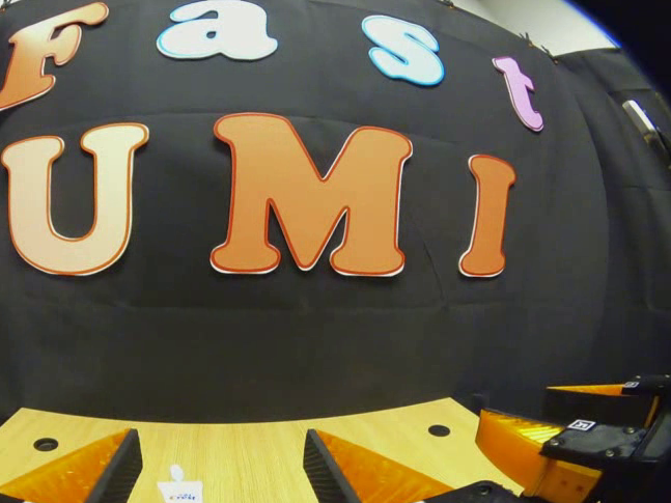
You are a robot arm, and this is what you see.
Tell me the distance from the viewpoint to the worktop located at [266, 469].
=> Estimated at 48.0 cm.
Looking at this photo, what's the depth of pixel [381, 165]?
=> Around 64.0 cm.
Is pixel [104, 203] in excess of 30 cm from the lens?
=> yes
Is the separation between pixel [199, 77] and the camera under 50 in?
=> yes
